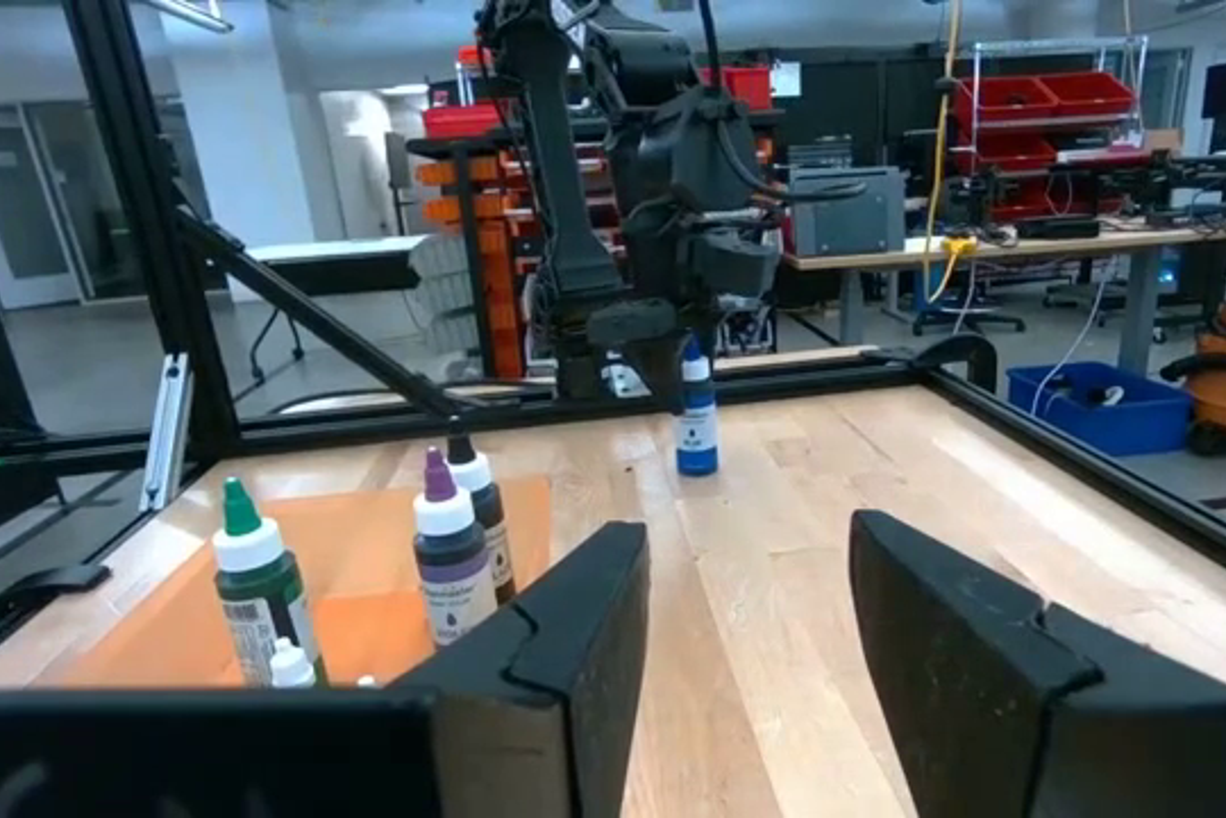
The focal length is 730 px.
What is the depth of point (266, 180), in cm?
431.1
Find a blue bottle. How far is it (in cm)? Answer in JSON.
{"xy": [700, 394], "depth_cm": 57.3}
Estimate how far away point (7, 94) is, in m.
3.896
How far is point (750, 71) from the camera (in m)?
2.105
